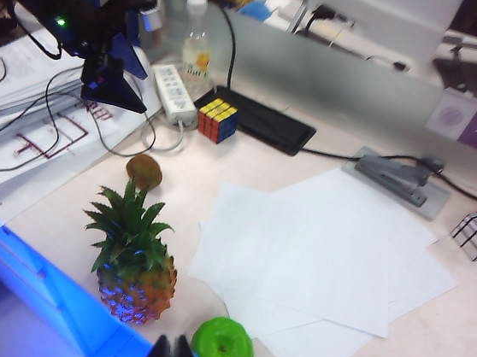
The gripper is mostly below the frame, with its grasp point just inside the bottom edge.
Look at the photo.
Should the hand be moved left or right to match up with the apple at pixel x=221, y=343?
right
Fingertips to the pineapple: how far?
37.4 cm
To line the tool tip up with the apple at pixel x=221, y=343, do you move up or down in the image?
down
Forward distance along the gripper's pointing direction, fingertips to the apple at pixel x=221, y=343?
24.3 cm
